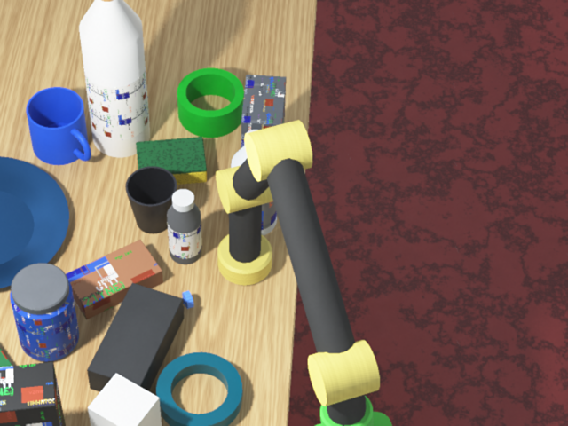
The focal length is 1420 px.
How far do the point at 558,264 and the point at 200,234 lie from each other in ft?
3.782

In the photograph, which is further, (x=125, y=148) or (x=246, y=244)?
(x=125, y=148)

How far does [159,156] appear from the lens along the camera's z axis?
2108 mm

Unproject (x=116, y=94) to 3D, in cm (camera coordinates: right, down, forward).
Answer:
(-24.0, -17.0, 203.5)

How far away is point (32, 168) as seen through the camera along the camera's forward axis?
210.3 centimetres

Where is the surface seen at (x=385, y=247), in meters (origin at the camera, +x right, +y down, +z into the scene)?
(0.211, 0.071, 2.935)

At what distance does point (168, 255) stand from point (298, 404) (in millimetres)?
756

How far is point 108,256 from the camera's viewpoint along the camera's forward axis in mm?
1993

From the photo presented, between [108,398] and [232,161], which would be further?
[232,161]

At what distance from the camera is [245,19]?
2333 mm

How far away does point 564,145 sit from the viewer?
311.9 centimetres

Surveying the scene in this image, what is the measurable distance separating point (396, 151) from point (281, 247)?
1.090m

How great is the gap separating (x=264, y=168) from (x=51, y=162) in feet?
1.955

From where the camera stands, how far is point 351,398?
1587 millimetres

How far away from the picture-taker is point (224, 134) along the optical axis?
217.6cm

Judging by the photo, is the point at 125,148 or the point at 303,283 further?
the point at 125,148

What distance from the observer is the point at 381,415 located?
1684mm
